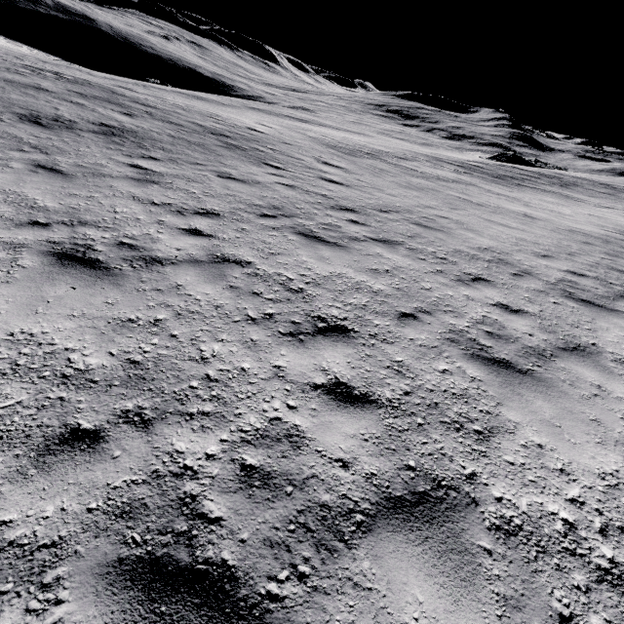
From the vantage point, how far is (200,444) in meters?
2.52

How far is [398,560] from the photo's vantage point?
214 cm

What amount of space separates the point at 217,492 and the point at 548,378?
429 centimetres

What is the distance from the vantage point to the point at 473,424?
3268mm

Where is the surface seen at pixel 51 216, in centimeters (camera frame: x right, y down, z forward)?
(-420, -153, 503)

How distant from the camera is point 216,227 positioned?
6043 millimetres

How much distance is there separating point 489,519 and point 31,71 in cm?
2304

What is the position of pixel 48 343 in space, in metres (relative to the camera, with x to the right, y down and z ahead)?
(-2.54, 0.31, 3.01)

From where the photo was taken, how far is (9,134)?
7.73m

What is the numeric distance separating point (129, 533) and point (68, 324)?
7.50 feet

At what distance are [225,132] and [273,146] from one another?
7.58 feet

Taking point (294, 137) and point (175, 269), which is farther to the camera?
point (294, 137)

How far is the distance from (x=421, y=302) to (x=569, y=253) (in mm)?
7800

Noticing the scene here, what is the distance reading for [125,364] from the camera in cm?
300

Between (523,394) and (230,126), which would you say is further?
(230,126)

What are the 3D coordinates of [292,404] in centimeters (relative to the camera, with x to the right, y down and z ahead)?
(-19, 89, 303)

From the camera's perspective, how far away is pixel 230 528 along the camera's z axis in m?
2.10

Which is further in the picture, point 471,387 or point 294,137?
point 294,137

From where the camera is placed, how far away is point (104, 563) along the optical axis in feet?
6.04

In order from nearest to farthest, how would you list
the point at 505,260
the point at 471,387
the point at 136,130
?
the point at 471,387 < the point at 505,260 < the point at 136,130

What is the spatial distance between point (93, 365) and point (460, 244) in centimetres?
832

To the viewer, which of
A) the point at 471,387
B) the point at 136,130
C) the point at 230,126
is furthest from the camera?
the point at 230,126

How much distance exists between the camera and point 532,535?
7.96ft
